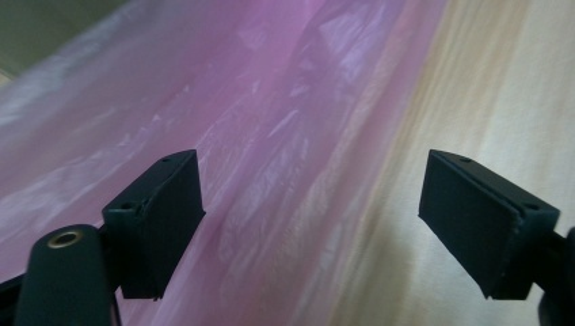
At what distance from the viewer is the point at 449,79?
0.153 meters

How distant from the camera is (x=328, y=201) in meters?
0.132

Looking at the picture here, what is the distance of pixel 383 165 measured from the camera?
0.450 feet

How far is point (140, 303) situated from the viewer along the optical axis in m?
0.121

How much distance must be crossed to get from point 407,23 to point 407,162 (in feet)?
0.292

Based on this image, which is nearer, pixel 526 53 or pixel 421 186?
pixel 421 186

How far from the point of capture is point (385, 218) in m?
0.127

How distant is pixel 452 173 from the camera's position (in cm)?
8.2

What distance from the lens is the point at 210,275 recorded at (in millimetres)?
125

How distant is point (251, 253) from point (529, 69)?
0.545ft

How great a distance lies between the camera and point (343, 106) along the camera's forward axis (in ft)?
0.501

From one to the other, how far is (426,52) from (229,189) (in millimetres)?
129

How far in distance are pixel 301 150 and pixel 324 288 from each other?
6.3 cm

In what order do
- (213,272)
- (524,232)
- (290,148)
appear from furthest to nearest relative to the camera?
(290,148), (213,272), (524,232)

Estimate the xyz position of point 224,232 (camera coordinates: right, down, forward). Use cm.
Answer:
(-2.8, 3.1, 13.2)

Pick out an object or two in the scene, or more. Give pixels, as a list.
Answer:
- pink film (238,121)

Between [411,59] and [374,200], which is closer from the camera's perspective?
[374,200]

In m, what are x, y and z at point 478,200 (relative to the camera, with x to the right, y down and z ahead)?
(0.047, 0.009, 0.072)
